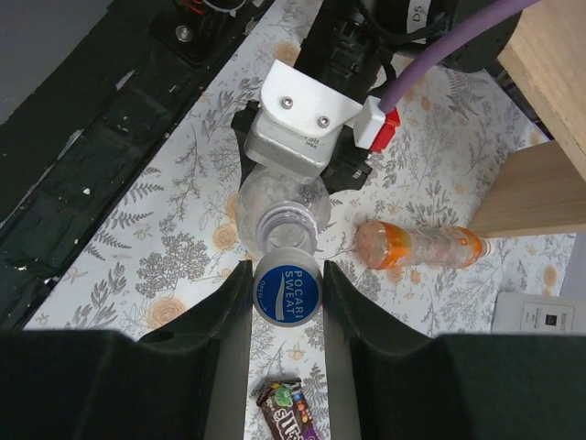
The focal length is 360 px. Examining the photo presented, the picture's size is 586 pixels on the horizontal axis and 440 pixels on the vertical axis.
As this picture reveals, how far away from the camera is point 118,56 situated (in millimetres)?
392

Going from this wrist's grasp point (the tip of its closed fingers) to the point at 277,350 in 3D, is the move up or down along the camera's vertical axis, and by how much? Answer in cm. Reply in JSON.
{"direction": "down", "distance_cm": 13.4}

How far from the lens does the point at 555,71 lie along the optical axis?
1.157 ft

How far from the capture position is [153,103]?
404mm

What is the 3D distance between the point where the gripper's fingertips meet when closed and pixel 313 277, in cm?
1.6

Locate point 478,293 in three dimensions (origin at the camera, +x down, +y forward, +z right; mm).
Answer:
(113, 580, 300)

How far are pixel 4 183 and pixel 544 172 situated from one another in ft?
2.25

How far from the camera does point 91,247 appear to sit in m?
0.36

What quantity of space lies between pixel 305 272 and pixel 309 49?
172 mm

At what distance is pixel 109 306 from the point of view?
14.39 inches

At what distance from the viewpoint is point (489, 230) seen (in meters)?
0.54

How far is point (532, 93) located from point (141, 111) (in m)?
0.40

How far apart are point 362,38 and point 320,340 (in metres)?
0.20

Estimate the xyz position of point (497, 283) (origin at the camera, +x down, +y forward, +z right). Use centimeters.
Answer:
(10.0, 60.0, 34.3)

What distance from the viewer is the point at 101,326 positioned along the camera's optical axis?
361 mm

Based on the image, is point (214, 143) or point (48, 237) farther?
point (214, 143)

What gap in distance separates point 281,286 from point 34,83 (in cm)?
37.6

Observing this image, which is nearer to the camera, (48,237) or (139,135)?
(48,237)

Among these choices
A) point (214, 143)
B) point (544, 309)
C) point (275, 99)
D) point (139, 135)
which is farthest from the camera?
point (544, 309)

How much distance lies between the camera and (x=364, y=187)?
50.8 centimetres

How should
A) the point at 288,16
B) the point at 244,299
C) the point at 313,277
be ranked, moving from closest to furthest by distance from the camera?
the point at 244,299, the point at 313,277, the point at 288,16

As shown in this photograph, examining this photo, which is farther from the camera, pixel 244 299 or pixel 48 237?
pixel 48 237

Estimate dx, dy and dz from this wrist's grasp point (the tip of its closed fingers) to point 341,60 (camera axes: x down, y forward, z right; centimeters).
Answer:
(-12.3, 8.0, 3.3)

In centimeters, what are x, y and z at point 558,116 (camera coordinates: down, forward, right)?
(-10.5, 34.8, 26.0)

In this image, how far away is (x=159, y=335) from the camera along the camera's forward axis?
74mm

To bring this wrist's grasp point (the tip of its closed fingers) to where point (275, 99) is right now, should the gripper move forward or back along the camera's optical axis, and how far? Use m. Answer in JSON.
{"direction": "forward", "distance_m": 0.020}

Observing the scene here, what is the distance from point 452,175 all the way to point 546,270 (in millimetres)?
276
